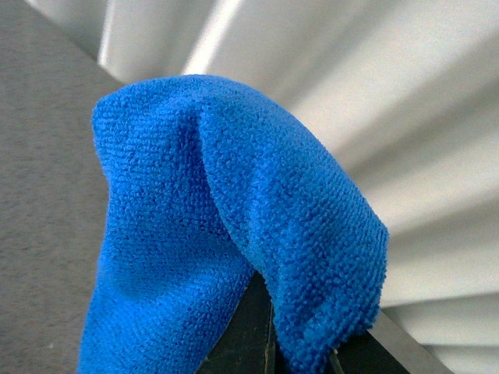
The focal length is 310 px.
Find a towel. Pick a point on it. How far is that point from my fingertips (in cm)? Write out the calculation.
Where the fingertips would meet: pixel (273, 260), depth ~ 10.0 cm
Towel: pixel (226, 191), depth ~ 7.8 cm
Ahead = object depth - fingertip depth = 7.8 - 10.0 = -2.2 cm
Right of the fingertips ~ -1.4 cm
Down from the fingertips ~ -2.2 cm
Straight-line distance = sqrt(ahead**2 + right**2 + down**2) = sqrt((-2.2)**2 + (-1.4)**2 + (-2.2)**2) = 3.4 cm
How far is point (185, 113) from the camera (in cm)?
8.3
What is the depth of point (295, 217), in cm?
7.0
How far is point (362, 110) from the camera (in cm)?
35.9
